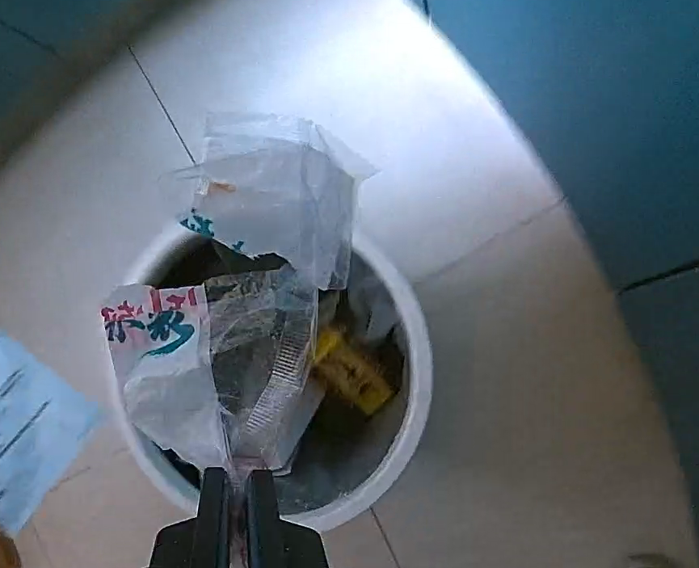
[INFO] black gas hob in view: N
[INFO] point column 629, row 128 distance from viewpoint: 26.0 centimeters
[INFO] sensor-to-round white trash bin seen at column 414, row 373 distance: 32.7 centimeters
